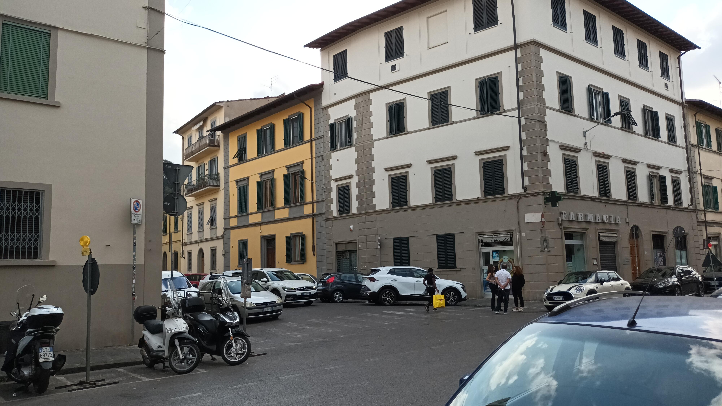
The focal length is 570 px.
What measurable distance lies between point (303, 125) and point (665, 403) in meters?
31.4

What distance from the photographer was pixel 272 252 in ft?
116

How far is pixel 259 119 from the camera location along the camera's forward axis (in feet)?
119

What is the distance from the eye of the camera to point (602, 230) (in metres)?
25.4

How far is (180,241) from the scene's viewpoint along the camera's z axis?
47312 mm

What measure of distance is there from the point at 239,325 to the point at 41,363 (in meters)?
3.38

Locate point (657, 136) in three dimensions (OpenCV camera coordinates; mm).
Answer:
(15722, -3525, 30281)

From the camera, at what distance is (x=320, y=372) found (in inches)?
368

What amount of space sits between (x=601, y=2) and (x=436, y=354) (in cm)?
2247

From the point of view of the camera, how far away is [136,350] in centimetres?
1206

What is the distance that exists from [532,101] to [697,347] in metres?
21.7

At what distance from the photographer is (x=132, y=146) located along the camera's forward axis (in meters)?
13.3

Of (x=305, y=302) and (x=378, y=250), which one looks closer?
(x=305, y=302)

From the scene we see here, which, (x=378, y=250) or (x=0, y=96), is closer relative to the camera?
(x=0, y=96)

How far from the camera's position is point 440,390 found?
24.4ft

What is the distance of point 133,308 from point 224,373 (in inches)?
163

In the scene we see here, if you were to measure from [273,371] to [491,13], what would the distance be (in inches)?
774

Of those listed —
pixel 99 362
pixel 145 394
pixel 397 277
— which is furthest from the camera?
pixel 397 277

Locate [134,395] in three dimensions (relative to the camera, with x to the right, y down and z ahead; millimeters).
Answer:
(-3237, 2748, 8148)

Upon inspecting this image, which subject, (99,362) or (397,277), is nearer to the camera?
(99,362)

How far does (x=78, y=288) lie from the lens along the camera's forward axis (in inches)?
479

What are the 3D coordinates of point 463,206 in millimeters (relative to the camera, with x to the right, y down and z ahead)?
(4480, 137, 24859)

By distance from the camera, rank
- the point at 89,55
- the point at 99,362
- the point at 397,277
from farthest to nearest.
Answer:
the point at 397,277 → the point at 89,55 → the point at 99,362
